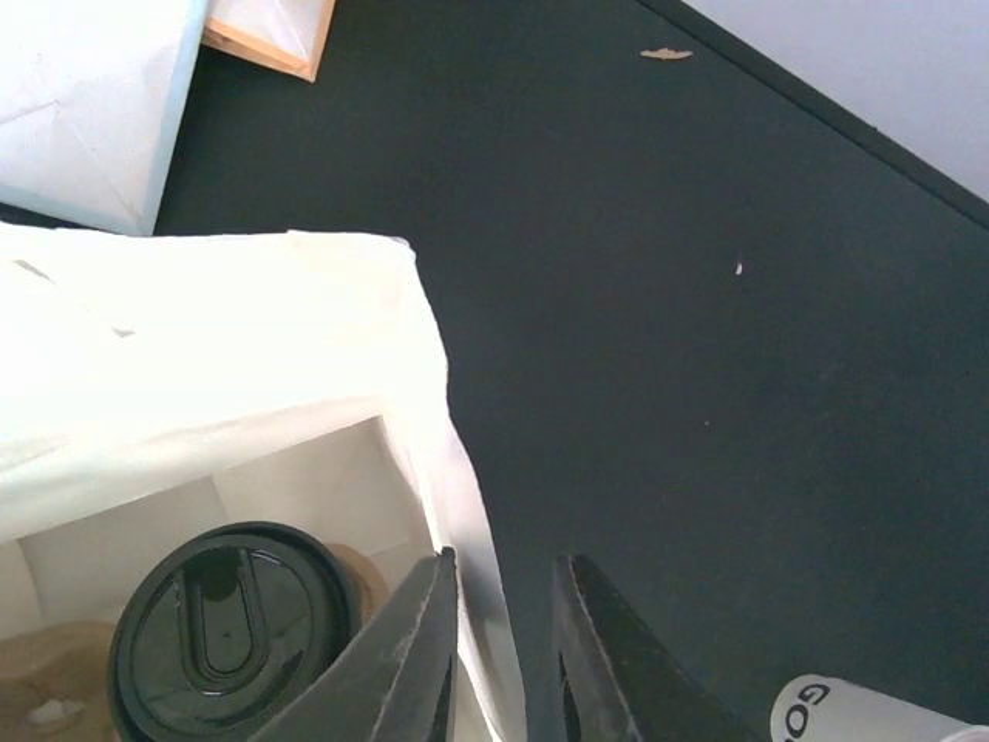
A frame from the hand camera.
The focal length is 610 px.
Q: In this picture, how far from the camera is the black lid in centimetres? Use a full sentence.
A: Measured from the camera, the black lid is 21.4 cm away.
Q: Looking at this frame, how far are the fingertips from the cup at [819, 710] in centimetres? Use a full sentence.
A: The cup at [819, 710] is located 36.5 cm from the end effector's fingertips.
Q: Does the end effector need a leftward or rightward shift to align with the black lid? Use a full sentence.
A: Relative to the gripper, the black lid is on the left.
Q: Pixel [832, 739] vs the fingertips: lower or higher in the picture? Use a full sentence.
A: In the picture, pixel [832, 739] appears lower than the fingertips.
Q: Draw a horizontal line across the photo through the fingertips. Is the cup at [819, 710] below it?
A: Yes.
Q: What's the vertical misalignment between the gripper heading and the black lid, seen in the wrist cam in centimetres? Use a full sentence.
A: To line the gripper up with the black lid in its own frame, it must move 10.3 cm down.
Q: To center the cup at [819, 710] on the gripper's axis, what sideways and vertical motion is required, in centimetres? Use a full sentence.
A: Aligning the claw with the cup at [819, 710] in gripper coordinates takes 19.1 cm right and 26.4 cm down.
